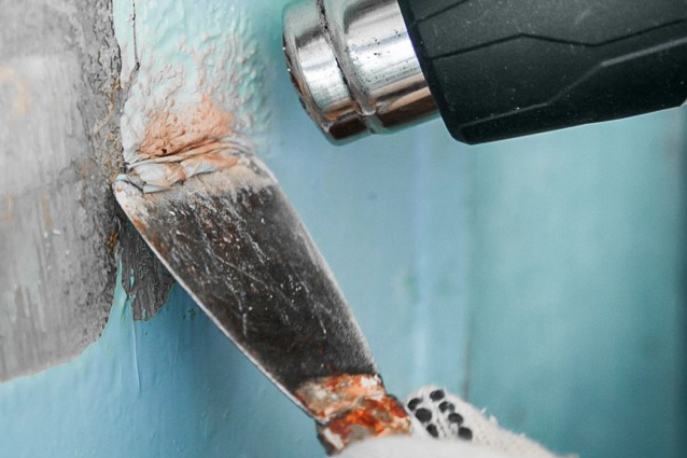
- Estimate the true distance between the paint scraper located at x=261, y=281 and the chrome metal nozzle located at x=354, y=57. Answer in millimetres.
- 56 mm
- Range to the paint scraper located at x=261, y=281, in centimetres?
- 30.2 cm
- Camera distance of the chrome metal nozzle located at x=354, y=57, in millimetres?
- 307 mm
